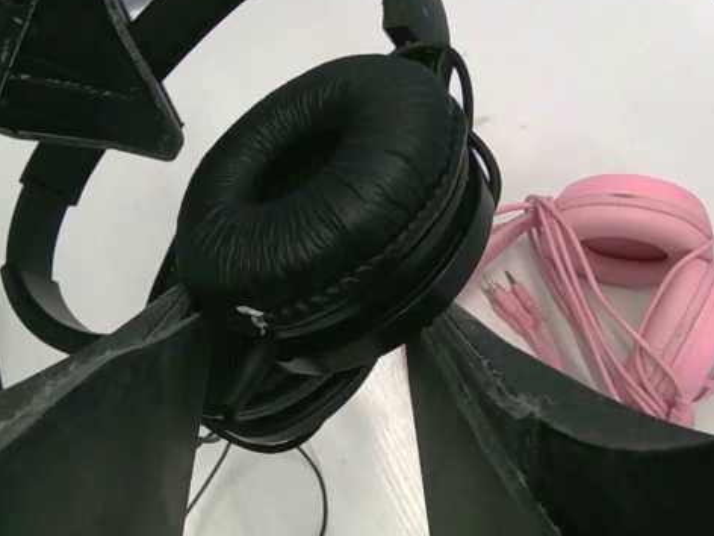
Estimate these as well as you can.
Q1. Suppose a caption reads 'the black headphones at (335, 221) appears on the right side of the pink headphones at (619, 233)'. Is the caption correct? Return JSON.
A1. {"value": "no"}

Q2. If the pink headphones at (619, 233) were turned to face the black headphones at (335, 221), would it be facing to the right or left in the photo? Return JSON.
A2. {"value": "left"}

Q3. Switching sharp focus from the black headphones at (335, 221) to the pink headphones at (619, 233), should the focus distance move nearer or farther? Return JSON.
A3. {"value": "farther"}

